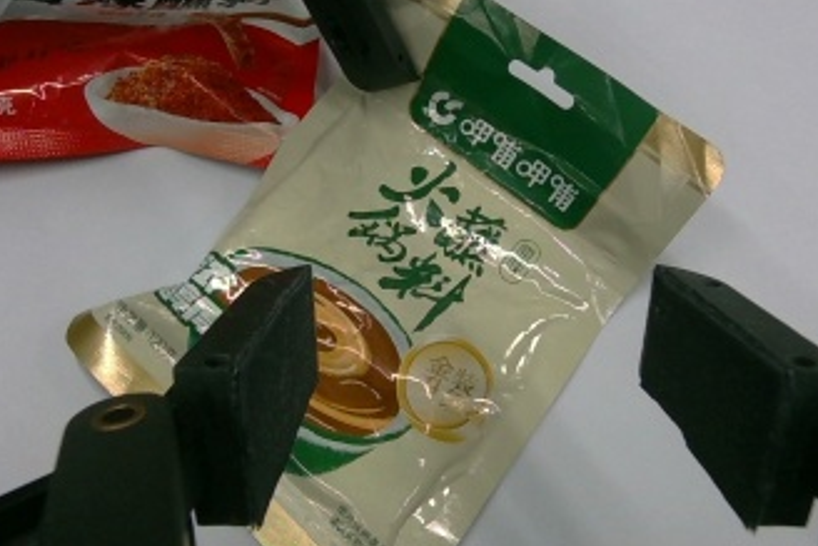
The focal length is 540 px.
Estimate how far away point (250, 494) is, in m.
0.07
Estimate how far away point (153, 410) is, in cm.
6.5
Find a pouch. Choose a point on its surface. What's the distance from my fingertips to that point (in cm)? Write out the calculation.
Where the fingertips would meet: at (478, 298), depth ≈ 11.2 cm
Pouch: at (445, 255), depth ≈ 17.8 cm
Ahead = object depth − fingertip depth = 17.8 − 11.2 = 6.6 cm
Right of the fingertips ≈ -0.6 cm
Down from the fingertips ≈ -1.0 cm
Total distance = √(ahead² + right² + down²) = √(6.6² + (-0.6)² + (-1.0)²) = 6.7 cm
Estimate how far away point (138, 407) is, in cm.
6.6
